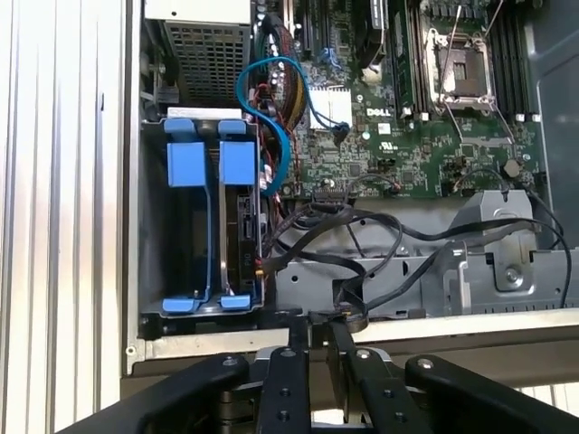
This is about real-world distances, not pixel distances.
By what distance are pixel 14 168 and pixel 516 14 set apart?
0.56 metres

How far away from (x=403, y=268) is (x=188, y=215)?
0.674ft

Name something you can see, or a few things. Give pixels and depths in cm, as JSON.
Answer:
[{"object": "open computer case", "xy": [470, 326], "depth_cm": 21.2}, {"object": "disk", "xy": [244, 231], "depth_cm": 21.4}]

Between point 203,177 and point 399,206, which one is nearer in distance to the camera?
point 203,177

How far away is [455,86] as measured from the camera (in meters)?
0.39

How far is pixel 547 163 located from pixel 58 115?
0.52 meters

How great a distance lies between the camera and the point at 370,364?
0.11m

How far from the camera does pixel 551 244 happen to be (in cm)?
37.7

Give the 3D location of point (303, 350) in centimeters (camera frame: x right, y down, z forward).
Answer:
(0.5, 4.2, 11.6)

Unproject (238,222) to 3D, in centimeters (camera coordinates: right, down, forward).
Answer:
(-3.0, 0.1, 21.4)

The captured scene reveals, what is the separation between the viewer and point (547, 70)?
393mm

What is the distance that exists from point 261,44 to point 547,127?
32.8 centimetres

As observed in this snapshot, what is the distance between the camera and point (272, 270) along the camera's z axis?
0.693 feet

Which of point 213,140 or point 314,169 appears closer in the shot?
point 213,140

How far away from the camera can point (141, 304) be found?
0.19 meters

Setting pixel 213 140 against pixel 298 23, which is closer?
pixel 213 140

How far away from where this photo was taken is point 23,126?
1.116 feet

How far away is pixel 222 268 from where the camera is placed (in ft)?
0.70
